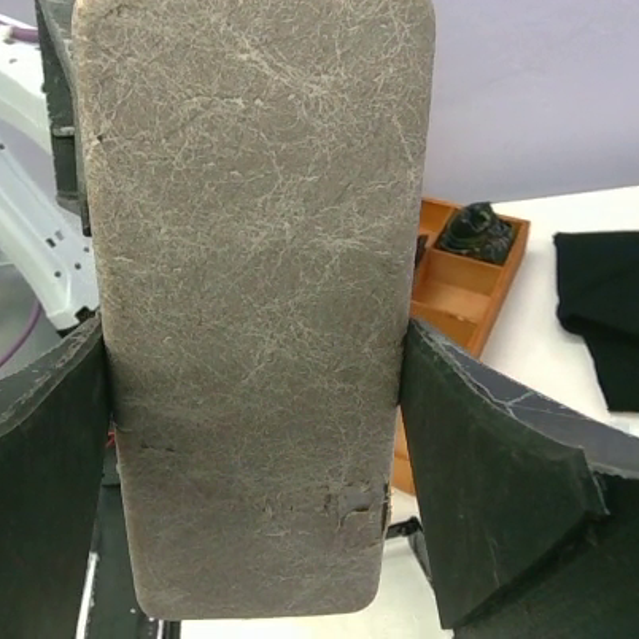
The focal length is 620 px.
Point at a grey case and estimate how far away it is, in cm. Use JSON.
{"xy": [255, 105], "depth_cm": 11.0}
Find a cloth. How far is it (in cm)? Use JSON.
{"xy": [636, 293], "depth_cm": 62.9}
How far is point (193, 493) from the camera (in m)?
0.14
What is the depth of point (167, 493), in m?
0.14
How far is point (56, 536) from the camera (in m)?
0.10
